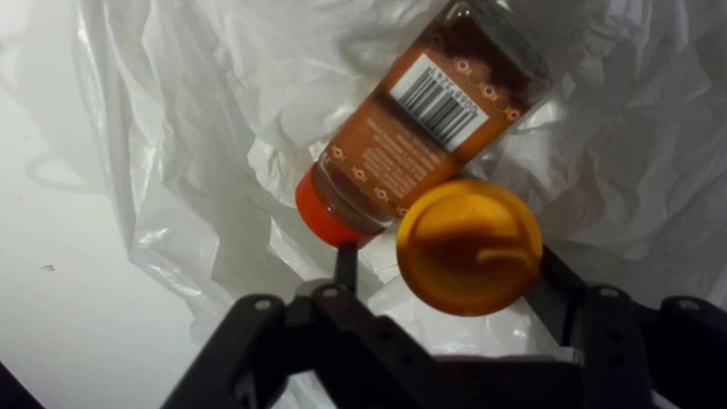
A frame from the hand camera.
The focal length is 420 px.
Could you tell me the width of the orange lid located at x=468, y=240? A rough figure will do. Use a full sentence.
Width-wise, the orange lid located at x=468, y=240 comes in at 5cm.
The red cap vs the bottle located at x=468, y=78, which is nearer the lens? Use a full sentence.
In this photo, of the red cap and the bottle located at x=468, y=78, the one closer to the camera is the bottle.
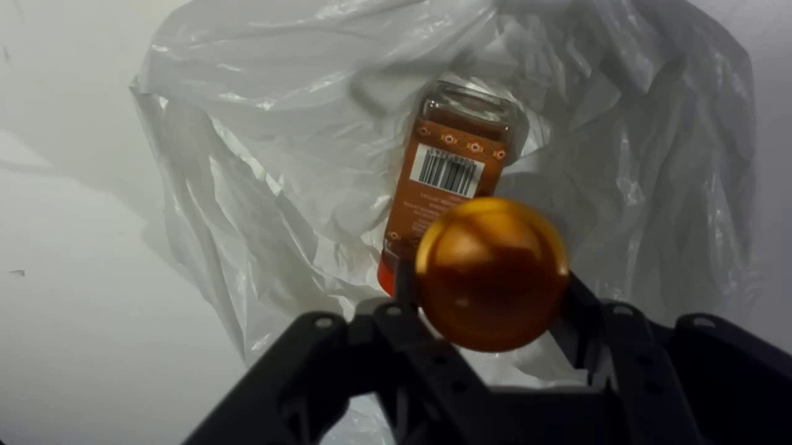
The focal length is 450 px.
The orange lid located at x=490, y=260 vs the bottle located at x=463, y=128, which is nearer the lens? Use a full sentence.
In this photo, of the orange lid located at x=490, y=260 and the bottle located at x=463, y=128, the one closer to the camera is the orange lid.
